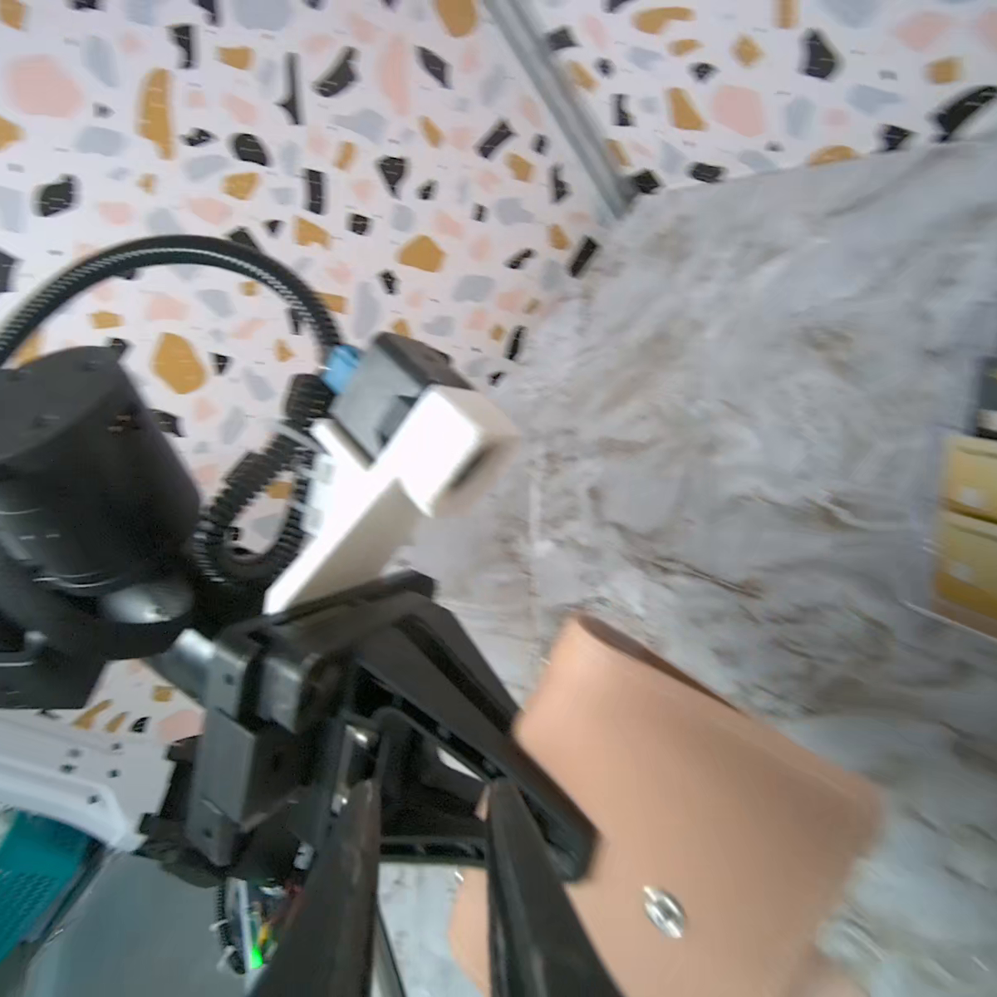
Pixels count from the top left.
- end effector approach distance the salmon-pink card holder at (709, 803): 0.019m
- the salmon-pink card holder at (709, 803) side relative to gripper (left/right): right
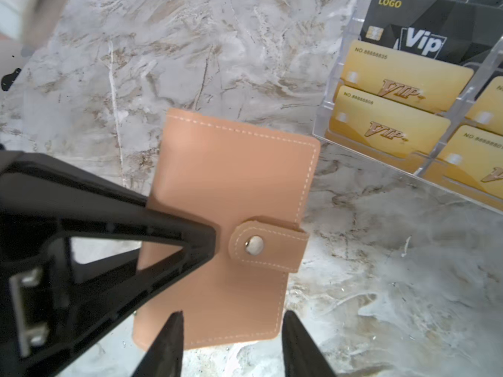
- end effector approach distance the card holder at (228, 177): 0.036m
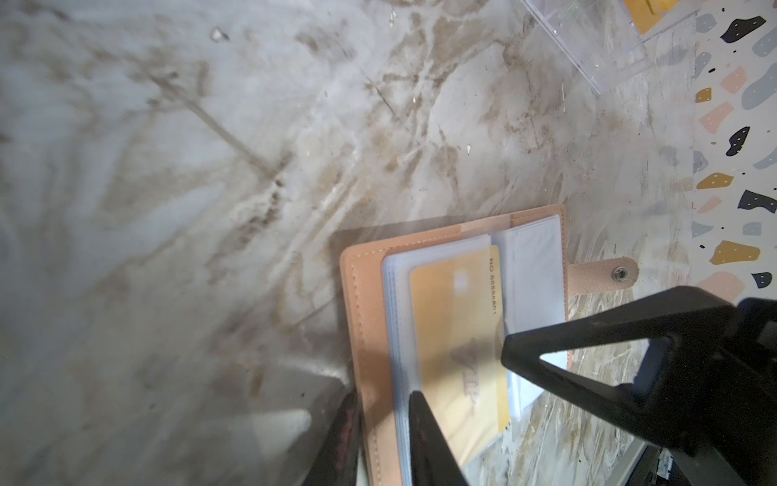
- end effector approach distance the card holder at (361, 294): 0.013m
